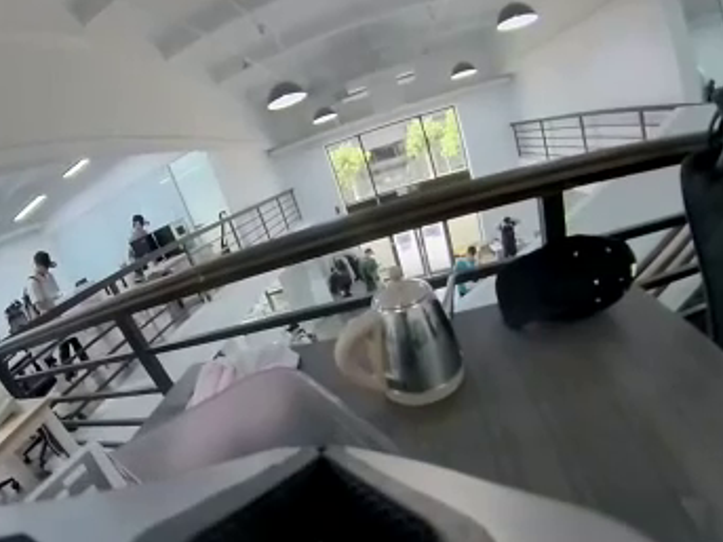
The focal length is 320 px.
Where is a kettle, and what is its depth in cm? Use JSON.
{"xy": [420, 344], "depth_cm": 48.8}
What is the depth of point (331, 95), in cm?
596.5
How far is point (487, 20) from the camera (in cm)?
464.3
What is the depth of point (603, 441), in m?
0.307
